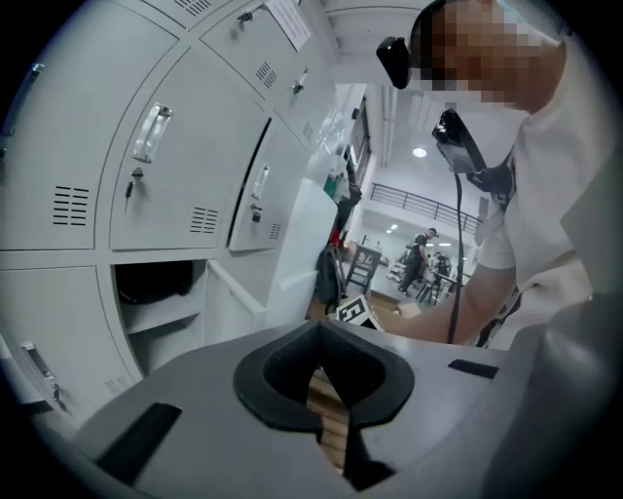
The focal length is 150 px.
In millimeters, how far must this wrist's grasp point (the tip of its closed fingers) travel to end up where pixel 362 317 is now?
132

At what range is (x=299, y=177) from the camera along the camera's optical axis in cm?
61.3

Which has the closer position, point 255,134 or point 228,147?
point 228,147

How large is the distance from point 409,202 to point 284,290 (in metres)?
6.590

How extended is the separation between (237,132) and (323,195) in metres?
0.559

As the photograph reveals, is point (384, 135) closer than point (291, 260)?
No

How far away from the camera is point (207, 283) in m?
0.367

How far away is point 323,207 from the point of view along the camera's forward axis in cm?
85.1

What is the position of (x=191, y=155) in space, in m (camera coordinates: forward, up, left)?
(0.226, 0.194, 0.265)

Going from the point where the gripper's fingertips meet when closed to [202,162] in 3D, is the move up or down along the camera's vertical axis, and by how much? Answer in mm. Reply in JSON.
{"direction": "up", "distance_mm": 244}

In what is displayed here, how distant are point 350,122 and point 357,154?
2.544 metres

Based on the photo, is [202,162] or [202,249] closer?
[202,162]

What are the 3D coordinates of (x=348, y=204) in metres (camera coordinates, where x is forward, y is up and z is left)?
(1.627, 0.487, -0.369)

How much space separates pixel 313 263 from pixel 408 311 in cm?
109.7

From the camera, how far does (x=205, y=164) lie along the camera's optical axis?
0.867ft

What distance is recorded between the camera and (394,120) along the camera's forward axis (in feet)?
11.052

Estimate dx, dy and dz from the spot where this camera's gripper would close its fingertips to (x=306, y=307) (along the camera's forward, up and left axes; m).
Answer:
(1.027, -0.440, 0.086)

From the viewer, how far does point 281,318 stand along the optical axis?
32.07 inches

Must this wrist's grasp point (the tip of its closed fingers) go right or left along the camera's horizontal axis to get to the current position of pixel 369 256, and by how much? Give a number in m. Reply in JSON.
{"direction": "right", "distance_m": 0.862}

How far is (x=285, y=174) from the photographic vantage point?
1.719 ft

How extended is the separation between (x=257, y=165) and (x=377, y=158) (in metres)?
6.624

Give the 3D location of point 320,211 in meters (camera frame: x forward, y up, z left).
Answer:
(0.843, 0.209, -0.029)

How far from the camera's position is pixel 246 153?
34.9 centimetres

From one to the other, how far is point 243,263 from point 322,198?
21.25 inches

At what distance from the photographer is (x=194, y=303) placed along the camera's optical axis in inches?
16.72

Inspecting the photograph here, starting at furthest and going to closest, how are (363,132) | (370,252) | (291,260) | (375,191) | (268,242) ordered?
(375,191)
(363,132)
(370,252)
(291,260)
(268,242)

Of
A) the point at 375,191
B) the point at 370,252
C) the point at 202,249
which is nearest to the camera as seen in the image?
the point at 202,249
